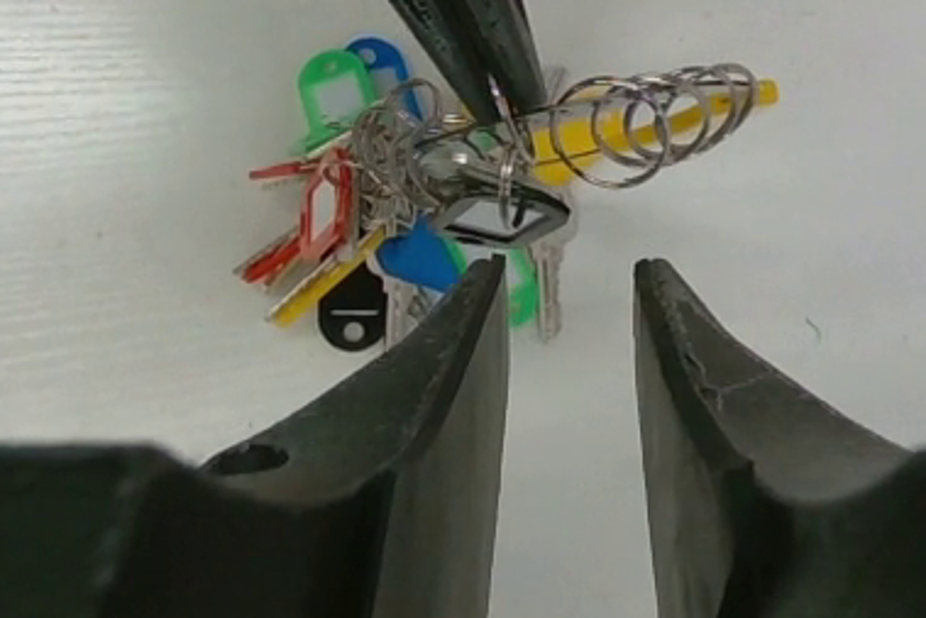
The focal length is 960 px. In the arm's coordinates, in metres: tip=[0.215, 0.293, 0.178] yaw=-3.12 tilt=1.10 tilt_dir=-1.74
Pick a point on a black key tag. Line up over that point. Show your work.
Black key tag: at (353, 313)
Where the gripper would land: (395, 307)
Gap right in the picture ≈ -0.013 m
Gap up in the picture ≈ -0.002 m
Picture right, in the arm's axes = (cos(yaw), sin(yaw)) = (cos(-3.12), sin(-3.12)) = (-1.000, -0.022)
Picture up, in the arm's axes = (-sin(yaw), cos(yaw)) = (0.022, -1.000)
Move = gap right · picture right + gap up · picture up = -0.013 · (-1.000, -0.022) + (-0.002) · (0.022, -1.000) = (0.013, 0.002) m
Goal = tip + move = (0.215, 0.293) + (0.013, 0.002) = (0.228, 0.295) m
Distance to move = √(0.013² + 0.002²) = 0.013 m
Already lined up (within 0.02 m)? 0.013 < 0.02, so yes
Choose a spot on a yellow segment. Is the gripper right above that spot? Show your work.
Yellow segment: at (575, 130)
Where the gripper would land: (395, 307)
Gap right in the picture ≈ 0.007 m
Gap up in the picture ≈ 0.027 m
Picture right, in the arm's axes = (cos(yaw), sin(yaw)) = (cos(-3.12), sin(-3.12)) = (-1.000, -0.022)
Picture up, in the arm's axes = (-sin(yaw), cos(yaw)) = (0.022, -1.000)
Move = gap right · picture right + gap up · picture up = 0.007 · (-1.000, -0.022) + 0.027 · (0.022, -1.000) = (-0.006, -0.027) m
Goal = tip + move = (0.215, 0.293) + (-0.006, -0.027) = (0.209, 0.266) m
Distance to move = √((-0.006)² + (-0.027)²) = 0.028 m
Lined up (within 0.02 m)? 0.028 ≥ 0.02, so no
